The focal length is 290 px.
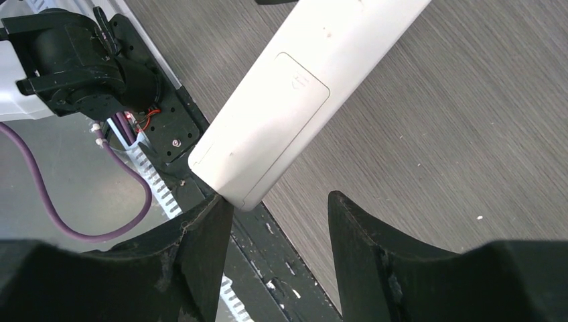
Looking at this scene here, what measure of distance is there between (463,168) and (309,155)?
0.528 ft

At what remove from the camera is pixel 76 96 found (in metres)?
0.255

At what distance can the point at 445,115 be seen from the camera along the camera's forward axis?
29.4 centimetres

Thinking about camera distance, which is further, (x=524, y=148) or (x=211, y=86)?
(x=211, y=86)

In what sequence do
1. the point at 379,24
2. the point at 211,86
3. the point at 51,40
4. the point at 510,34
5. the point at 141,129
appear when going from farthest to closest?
1. the point at 141,129
2. the point at 211,86
3. the point at 510,34
4. the point at 51,40
5. the point at 379,24

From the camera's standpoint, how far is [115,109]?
305 millimetres

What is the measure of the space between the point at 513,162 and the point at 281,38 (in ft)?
0.949

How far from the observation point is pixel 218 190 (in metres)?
0.122

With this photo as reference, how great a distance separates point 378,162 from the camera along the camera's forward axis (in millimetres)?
317

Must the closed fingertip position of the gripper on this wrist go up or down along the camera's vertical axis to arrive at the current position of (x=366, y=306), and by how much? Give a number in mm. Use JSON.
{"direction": "down", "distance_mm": 22}

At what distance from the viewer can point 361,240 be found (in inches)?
3.28

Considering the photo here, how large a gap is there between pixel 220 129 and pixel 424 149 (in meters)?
0.254

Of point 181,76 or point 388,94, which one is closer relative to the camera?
point 388,94

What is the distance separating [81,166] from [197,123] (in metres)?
0.210

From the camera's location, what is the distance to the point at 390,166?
31.4 centimetres

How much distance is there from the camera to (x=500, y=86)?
0.912 feet

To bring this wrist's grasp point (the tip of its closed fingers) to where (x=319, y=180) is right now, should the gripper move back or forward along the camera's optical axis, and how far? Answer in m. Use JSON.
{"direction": "forward", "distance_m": 0.188}

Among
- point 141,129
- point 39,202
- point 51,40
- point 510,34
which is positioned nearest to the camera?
point 51,40

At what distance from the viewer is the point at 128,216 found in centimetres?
41.6

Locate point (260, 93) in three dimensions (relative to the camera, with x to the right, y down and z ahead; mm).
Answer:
(-10, -26, 111)

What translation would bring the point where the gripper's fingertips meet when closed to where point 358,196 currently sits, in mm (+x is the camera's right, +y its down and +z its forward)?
(85, 22, 178)

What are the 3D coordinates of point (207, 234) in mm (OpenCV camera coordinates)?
(-27, 25, 99)

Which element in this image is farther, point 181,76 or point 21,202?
point 21,202

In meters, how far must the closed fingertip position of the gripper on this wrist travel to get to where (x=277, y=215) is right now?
0.212

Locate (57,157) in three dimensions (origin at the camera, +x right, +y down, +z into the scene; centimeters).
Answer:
(-35.1, -0.6, 44.1)

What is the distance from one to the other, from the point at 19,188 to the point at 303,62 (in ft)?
1.913

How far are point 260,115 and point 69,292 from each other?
0.274 feet
